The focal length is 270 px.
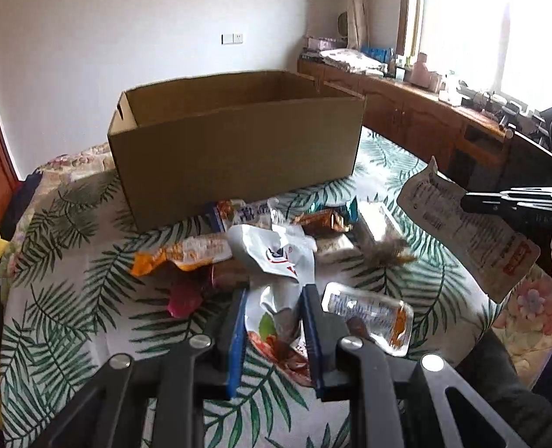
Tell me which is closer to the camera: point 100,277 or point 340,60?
point 100,277

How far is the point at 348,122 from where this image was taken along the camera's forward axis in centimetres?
32.2

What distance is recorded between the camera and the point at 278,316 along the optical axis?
0.107 metres

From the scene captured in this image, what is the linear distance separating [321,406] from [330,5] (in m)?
2.714

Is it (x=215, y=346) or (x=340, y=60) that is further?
(x=340, y=60)

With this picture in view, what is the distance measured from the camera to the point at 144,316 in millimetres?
203

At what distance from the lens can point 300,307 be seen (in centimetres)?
10.8

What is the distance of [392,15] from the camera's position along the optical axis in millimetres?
1415

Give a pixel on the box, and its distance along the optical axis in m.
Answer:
(238, 151), 0.276 m

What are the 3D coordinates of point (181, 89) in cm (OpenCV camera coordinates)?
(-16.4, -23.2, 40.4)

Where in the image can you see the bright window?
(513,15)

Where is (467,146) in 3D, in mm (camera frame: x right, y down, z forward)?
(947, -383, 1042)

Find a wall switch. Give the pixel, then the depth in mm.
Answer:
(229,38), 1698 mm

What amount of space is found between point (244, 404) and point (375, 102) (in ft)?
5.728

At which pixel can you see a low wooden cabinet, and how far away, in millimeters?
(413, 116), 1280 millimeters

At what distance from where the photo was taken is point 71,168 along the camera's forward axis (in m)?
0.892

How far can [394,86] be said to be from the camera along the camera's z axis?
4.327 ft

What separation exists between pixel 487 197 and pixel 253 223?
24.5 centimetres

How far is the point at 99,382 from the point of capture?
0.165 feet

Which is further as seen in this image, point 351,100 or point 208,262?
point 351,100

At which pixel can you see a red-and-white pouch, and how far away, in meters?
(277, 264), 0.119 meters

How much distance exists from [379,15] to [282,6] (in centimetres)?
79.4
